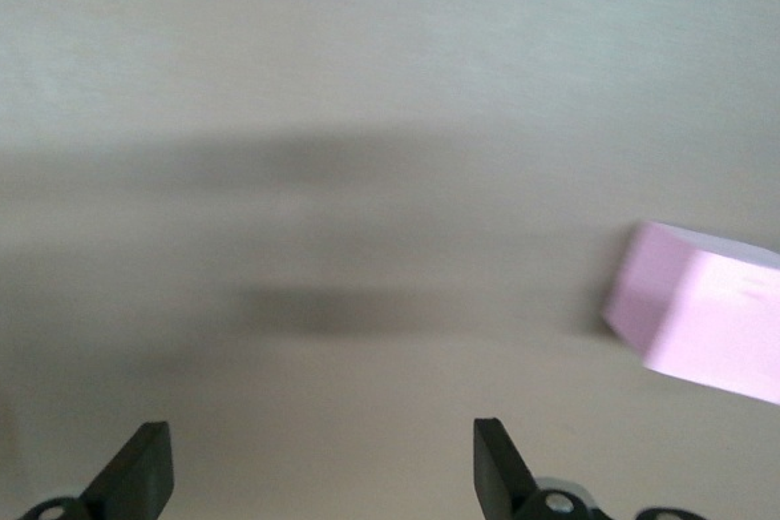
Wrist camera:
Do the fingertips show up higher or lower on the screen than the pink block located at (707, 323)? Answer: Lower.
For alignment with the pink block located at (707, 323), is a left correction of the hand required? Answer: Nope.
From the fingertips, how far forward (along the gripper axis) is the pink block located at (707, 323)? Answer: Around 2.5 inches.
